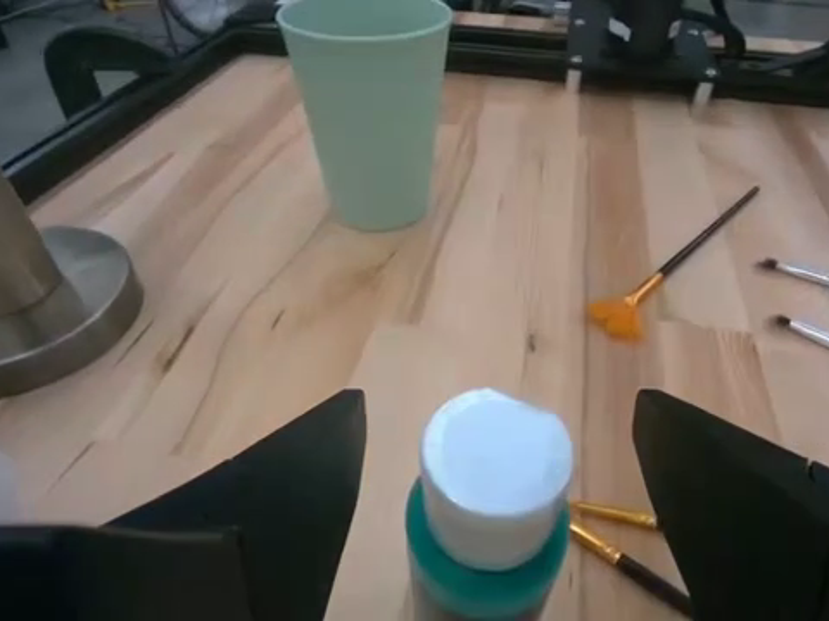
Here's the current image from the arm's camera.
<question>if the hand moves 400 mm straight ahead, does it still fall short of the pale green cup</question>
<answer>No.</answer>
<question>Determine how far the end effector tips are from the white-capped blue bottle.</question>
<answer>22 mm.</answer>
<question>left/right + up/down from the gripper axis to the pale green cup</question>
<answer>Left: 50 mm, up: 83 mm.</answer>
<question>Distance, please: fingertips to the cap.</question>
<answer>13 mm.</answer>
